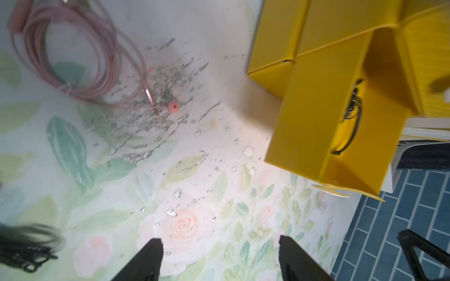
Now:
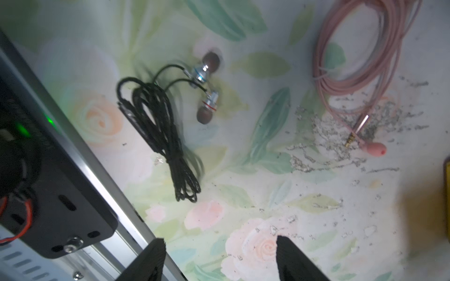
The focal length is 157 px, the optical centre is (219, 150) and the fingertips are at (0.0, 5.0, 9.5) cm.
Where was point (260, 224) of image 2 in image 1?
[154, 218]
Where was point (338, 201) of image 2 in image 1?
[200, 153]
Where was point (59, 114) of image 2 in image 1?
out of view
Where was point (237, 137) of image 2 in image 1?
[51, 181]
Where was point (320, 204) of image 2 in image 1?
[188, 166]
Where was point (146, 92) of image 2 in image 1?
out of view
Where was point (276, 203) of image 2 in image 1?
[151, 194]
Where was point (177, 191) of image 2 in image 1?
[25, 269]
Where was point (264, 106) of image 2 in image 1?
[49, 142]
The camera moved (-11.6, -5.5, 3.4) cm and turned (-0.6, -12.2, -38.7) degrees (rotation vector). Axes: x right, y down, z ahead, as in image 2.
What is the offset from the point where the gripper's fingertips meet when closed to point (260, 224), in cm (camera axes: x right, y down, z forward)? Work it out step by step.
In image 1: (154, 218)
Lens distortion: small
With the camera's turn undone = (154, 218) rotated by (0.6, 12.2, 38.7) degrees = (164, 170)
Parallax in x = 164 - 260 = -96 px
Pixels from centre = 164 - 219 = -55 px
Depth = (focal length · move right - pixels from centre · move ahead) / parallax = (157 · (-11.6) - (-55) · 3.4) / (-96) = (-1821.2 - (-187)) / (-96) = -1634.2 / (-96) = 17.0 cm
Right of the camera ≈ 4.3 cm
Down from the camera ≈ 7.5 cm
From the fingertips = (right, down, depth) - fingertips = (4.3, 7.5, 17.0) - (0.0, 5.0, 9.5) = (4.3, 2.5, 7.5) cm
Between the fingers? no
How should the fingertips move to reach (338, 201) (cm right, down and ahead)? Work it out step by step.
In image 1: (200, 153)
Lens distortion: small
With the camera's turn undone = (200, 153) rotated by (0.6, 12.2, 38.7) degrees = (234, 150)
Parallax in x = 234 - 338 = -104 px
Pixels from centre = 234 - 219 = 15 px
Depth = (focal length · move right - pixels from centre · move ahead) / parallax = (157 · (-11.6) - 15 · 3.4) / (-104) = (-1821.2 - 51) / (-104) = -1872.2 / (-104) = 18.0 cm
Right of the camera ≈ 13.6 cm
Down from the camera ≈ 5.5 cm
From the fingertips = (right, down, depth) - fingertips = (13.6, 5.5, 18.0) - (0.0, 5.0, 9.5) = (13.6, 0.5, 8.5) cm
Between the fingers? no
